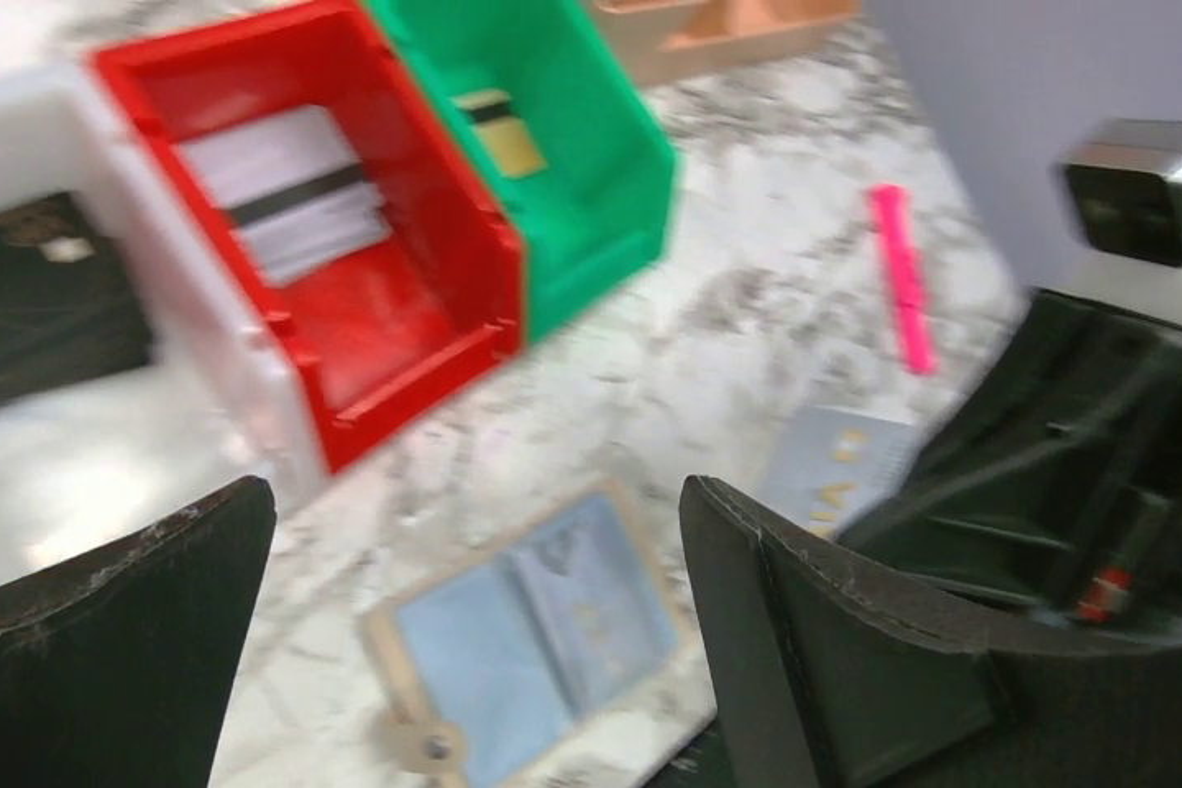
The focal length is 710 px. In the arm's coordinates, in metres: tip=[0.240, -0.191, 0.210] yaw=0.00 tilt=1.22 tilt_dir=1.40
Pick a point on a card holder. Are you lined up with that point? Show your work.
Card holder: at (509, 647)
Going straight down, the gripper lands at: (314, 569)
Gap right in the image ≈ 0.095 m
Gap up in the image ≈ -0.035 m
Image right, in the arm's axes = (cos(yaw), sin(yaw)) = (cos(0.00), sin(0.00)) = (1.000, 0.000)
Image up, in the arm's axes = (-sin(yaw), cos(yaw)) = (0.000, 1.000)
Move = gap right × image right + gap up × image up = 0.095 × (1.000, 0.000) + (-0.035) × (0.000, 1.000) = (0.095, -0.035) m
Goal = tip + move = (0.240, -0.191) + (0.095, -0.035) = (0.335, -0.226) m
Distance to move = √(0.095² + (-0.035)²) = 0.101 m
Lined up (within 0.02 m)? 0.101 ≥ 0.02, so no
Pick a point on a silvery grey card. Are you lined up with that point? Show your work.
Silvery grey card: at (838, 467)
Going straight down, the gripper lands at: (314, 569)
Gap right in the image ≈ 0.341 m
Gap up in the image ≈ 0.077 m
Image right, in the arm's axes = (cos(yaw), sin(yaw)) = (cos(0.00), sin(0.00)) = (1.000, 0.000)
Image up, in the arm's axes = (-sin(yaw), cos(yaw)) = (0.000, 1.000)
Move = gap right × image right + gap up × image up = 0.341 × (1.000, 0.000) + 0.077 × (0.000, 1.000) = (0.341, 0.077) m
Goal = tip + move = (0.240, -0.191) + (0.341, 0.077) = (0.581, -0.114) m
Distance to move = √(0.341² + 0.077²) = 0.350 m
Lined up (within 0.02 m)? 0.350 ≥ 0.02, so no
